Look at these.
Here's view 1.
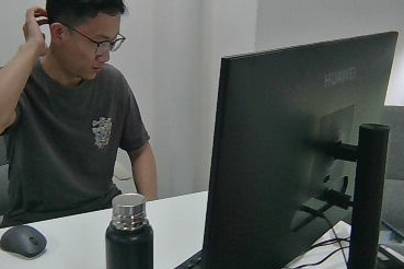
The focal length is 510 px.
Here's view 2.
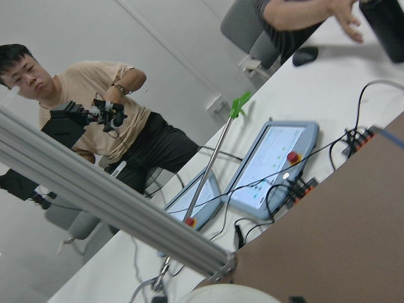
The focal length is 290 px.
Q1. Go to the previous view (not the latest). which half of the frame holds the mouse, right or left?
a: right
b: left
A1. b

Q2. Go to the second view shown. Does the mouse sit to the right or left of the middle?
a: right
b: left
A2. a

